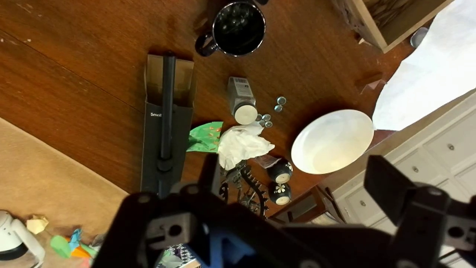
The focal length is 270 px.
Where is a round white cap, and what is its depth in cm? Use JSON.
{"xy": [246, 114], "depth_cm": 49.4}
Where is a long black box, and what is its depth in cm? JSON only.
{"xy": [151, 144], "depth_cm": 55.1}
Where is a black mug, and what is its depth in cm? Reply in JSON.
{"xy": [239, 29], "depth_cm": 48.1}
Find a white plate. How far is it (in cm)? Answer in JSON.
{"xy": [333, 141], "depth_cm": 72.4}
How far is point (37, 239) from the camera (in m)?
0.739
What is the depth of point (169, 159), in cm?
55.4
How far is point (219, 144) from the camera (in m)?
0.651
